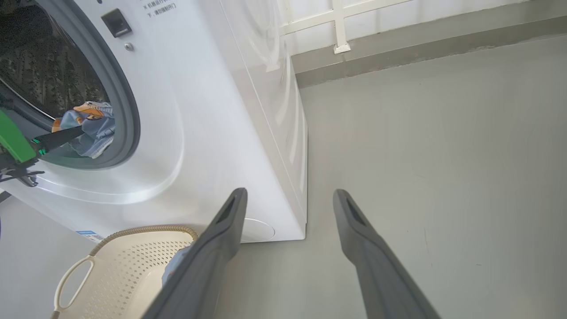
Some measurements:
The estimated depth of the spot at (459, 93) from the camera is 25 inches.
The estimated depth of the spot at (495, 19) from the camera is 30 inches.
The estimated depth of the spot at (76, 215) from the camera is 18 inches.
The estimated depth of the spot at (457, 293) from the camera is 13 inches.
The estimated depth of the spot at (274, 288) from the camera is 16 inches.
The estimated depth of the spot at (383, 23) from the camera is 38 inches.
